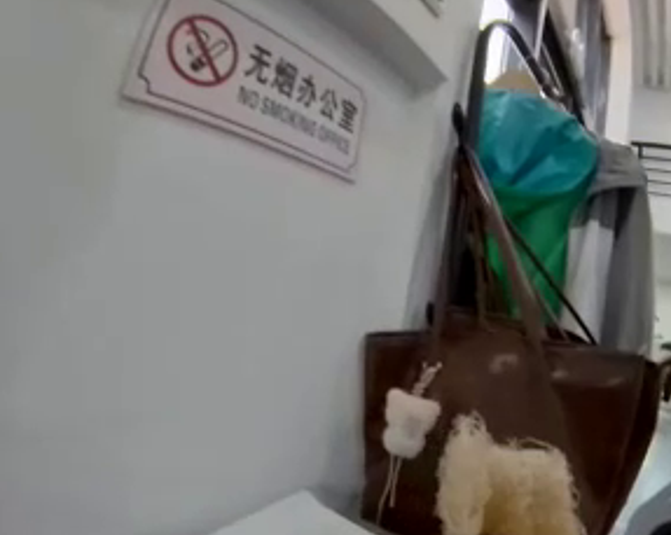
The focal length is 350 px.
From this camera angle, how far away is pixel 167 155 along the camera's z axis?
11.47 inches

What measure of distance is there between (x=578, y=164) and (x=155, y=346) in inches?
25.85

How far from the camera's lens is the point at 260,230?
1.160ft

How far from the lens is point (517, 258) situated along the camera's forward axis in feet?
1.323

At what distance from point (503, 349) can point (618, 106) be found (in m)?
4.195

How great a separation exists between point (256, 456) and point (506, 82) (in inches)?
28.15

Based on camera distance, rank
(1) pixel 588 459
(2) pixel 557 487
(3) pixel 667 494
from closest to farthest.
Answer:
(2) pixel 557 487
(3) pixel 667 494
(1) pixel 588 459

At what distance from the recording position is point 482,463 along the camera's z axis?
0.099 metres

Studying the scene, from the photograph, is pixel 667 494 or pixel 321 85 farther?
pixel 321 85

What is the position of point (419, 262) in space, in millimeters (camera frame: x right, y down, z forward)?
(114, -9, 488)

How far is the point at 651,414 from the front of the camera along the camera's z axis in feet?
0.857

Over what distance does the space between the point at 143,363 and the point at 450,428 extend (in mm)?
325

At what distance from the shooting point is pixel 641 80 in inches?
137.46

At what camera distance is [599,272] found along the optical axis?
1.618 feet

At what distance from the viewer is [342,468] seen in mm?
433

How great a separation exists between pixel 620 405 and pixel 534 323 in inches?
5.32

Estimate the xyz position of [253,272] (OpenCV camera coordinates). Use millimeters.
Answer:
(-77, 3, 350)

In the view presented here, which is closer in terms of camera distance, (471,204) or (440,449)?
(440,449)

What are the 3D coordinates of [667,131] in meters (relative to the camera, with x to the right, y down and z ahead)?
(3.857, -2.044, 3.250)

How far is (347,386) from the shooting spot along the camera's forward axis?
1.447ft

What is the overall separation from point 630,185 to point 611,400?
40.9cm

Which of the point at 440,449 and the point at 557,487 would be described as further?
the point at 440,449

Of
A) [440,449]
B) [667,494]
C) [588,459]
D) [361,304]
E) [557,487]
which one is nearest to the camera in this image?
[557,487]
